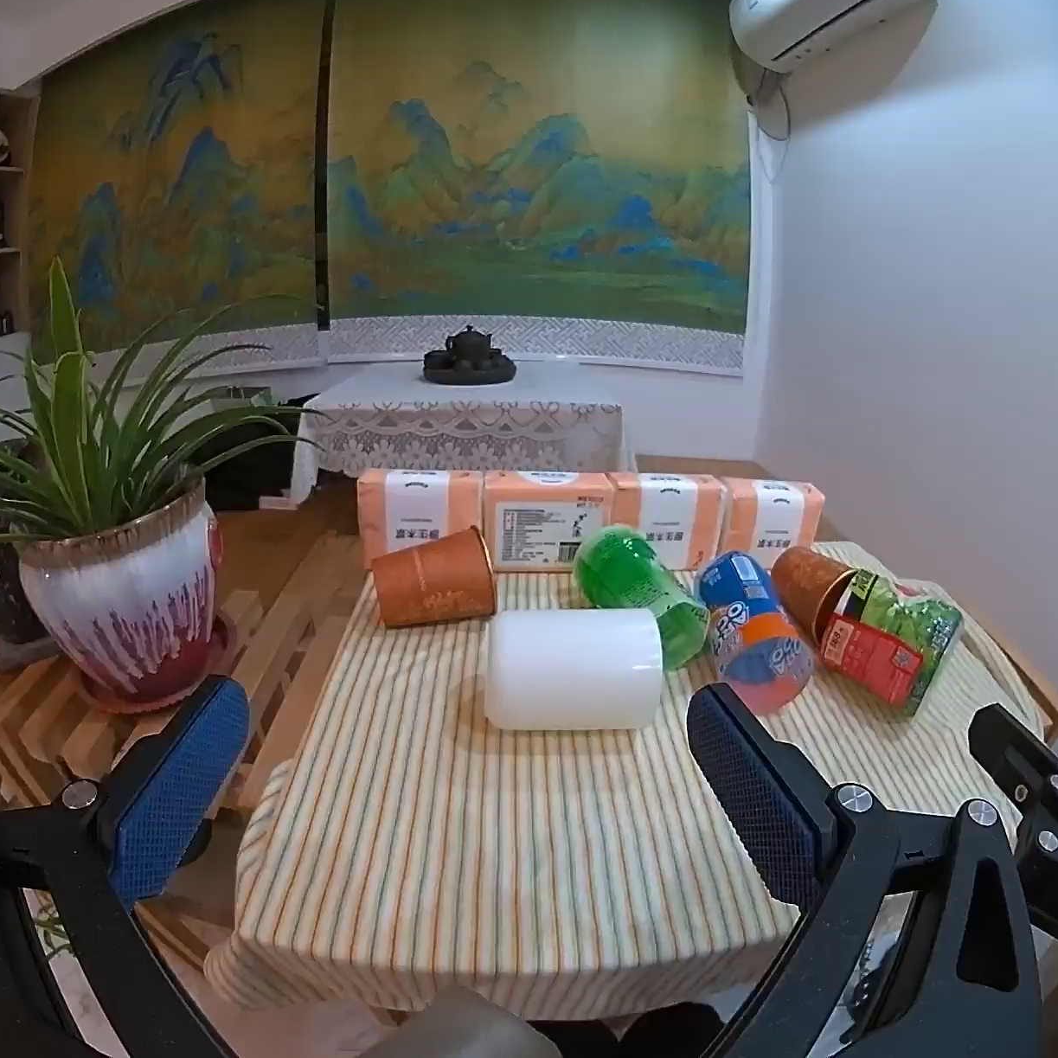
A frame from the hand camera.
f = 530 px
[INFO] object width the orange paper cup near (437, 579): 9 centimeters
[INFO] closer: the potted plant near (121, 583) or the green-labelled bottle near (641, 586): the potted plant
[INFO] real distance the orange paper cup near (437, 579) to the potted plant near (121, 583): 22 centimeters
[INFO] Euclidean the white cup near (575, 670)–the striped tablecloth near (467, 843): 11 centimeters
